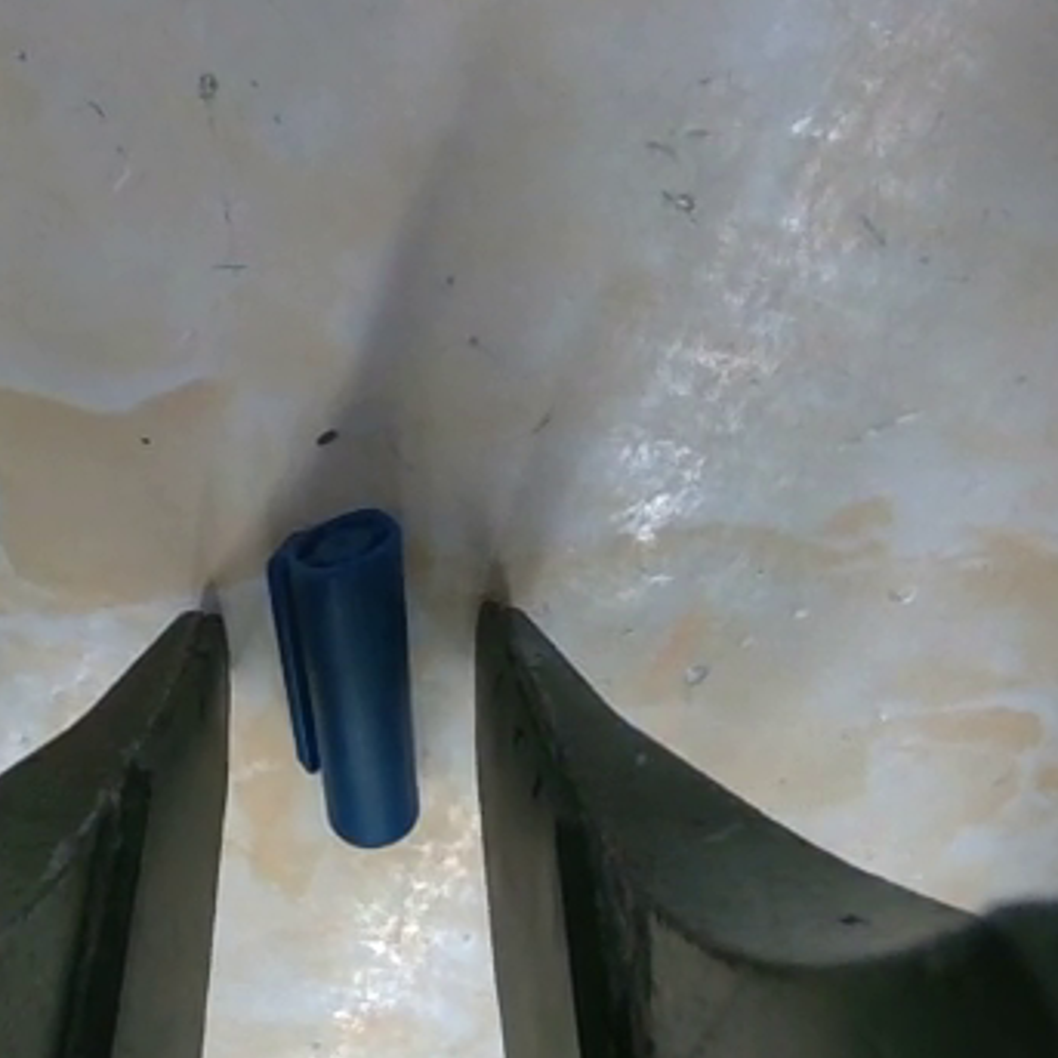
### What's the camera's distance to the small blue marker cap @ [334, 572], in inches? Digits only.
5.4

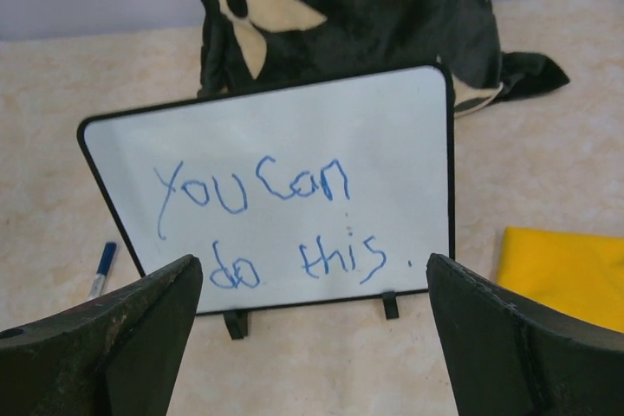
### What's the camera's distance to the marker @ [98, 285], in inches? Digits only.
17.0

